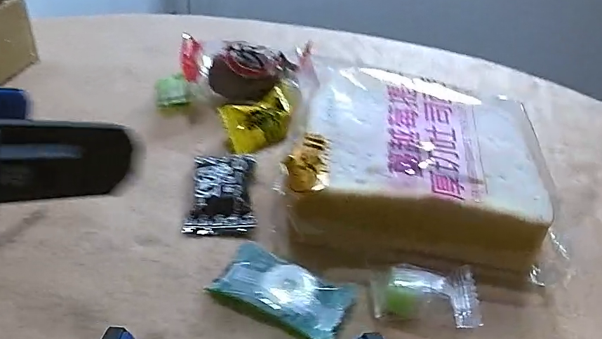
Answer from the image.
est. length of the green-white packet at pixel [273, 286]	4.4 cm.
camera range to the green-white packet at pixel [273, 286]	14.2 cm.
